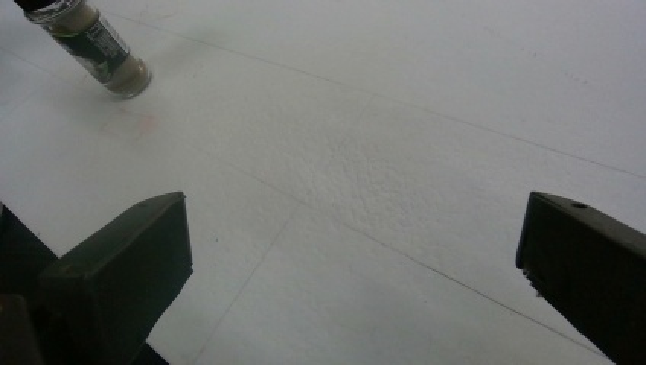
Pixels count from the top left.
**Question:** Kindly provide the distance between pixel (375,50) and pixel (485,108). (in mm)
**Answer:** approx 93 millimetres

**Question:** Does pixel (485,108) or pixel (273,73) sit farther from the camera?
**Answer:** Probably pixel (273,73).

**Question:** Which of pixel (195,55) and pixel (378,99) is at the greater distance from the camera?
**Answer:** Pixel (195,55) is the farther one.

**Question:** Estimate depth: pixel (546,330). (in mm)
**Answer:** Its depth is about 146 millimetres.

**Question:** Depth estimate for pixel (375,50), please. (in mm)
**Answer:** Roughly 251 millimetres from the viewpoint.

**Question:** At what distance from the camera does pixel (169,338) appear, in mm?
**Answer:** Roughly 177 millimetres.

